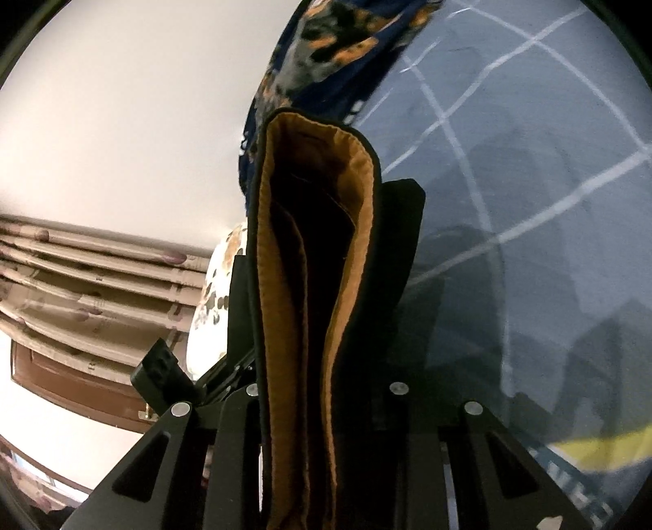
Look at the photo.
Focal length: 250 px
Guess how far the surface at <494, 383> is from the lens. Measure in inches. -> About 4.2 inches
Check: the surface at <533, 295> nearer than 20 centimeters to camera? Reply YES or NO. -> YES
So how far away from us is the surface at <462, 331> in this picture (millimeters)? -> About 136 millimeters
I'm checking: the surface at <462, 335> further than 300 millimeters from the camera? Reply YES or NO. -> NO
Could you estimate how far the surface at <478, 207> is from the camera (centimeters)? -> About 13.6 centimeters
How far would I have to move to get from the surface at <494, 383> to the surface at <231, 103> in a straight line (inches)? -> About 26.7 inches
